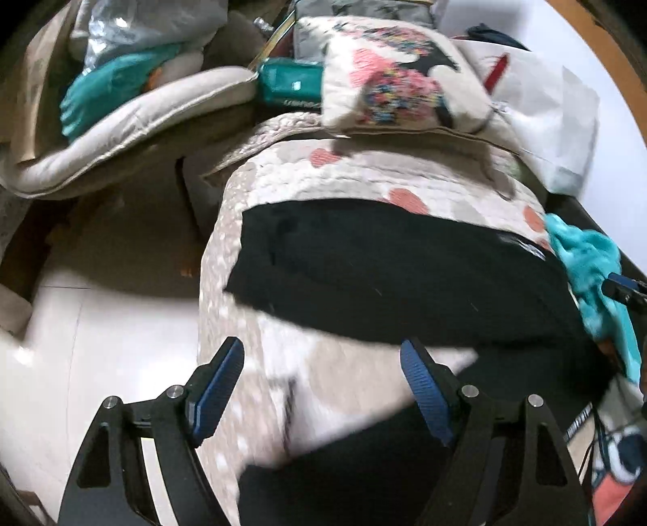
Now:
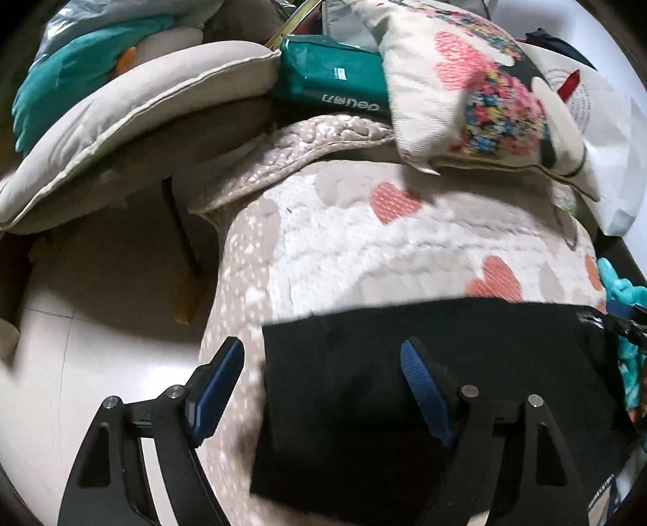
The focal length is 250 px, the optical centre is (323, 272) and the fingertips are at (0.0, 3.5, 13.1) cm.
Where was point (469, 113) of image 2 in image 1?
[369, 99]
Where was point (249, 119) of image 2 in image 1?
[239, 118]
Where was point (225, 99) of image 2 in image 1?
[225, 106]
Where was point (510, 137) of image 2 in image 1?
[404, 109]
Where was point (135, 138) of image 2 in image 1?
[172, 127]
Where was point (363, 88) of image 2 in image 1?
[310, 93]
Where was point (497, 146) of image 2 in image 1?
[396, 116]
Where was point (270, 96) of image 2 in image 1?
[252, 102]
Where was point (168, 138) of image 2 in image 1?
[191, 128]
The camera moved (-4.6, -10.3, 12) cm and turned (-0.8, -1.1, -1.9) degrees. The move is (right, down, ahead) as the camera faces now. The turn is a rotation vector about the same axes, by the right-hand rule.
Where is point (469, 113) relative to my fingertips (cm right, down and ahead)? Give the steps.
Match in image 1: (369, 99)
Lens distortion: too large to triangulate
Estimated depth ≈ 15.0 cm
Right of the camera ≈ 12.2 cm
Down from the camera ≈ -13.4 cm
Offset = (right, down, depth) - fingertips = (12.2, -13.4, 15.0) - (0.0, 3.5, 13.1) = (12.2, -16.9, 1.9) cm
Is that point where the fingertips would close? no
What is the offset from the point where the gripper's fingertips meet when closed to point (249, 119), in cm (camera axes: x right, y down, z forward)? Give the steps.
Match in image 1: (239, 118)
Lens distortion: too large to triangulate
Estimated depth ≈ 20.0 cm
Right of the camera ≈ -7.1 cm
Down from the camera ≈ -14.7 cm
Offset = (right, down, depth) - fingertips = (-7.1, -14.7, 20.0) - (0.0, 3.5, 13.1) = (-7.1, -18.2, 6.9) cm
Is that point where the fingertips would close? no
